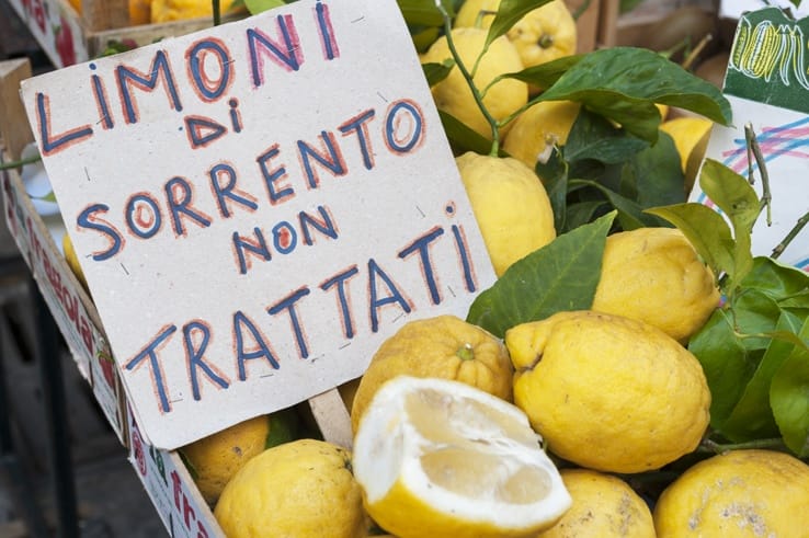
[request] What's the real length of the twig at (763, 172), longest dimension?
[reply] approximately 0.06 m
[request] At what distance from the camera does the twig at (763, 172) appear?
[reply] approximately 0.83 m
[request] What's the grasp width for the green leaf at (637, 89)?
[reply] approximately 0.05 m
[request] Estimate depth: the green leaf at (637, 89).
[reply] approximately 0.98 m
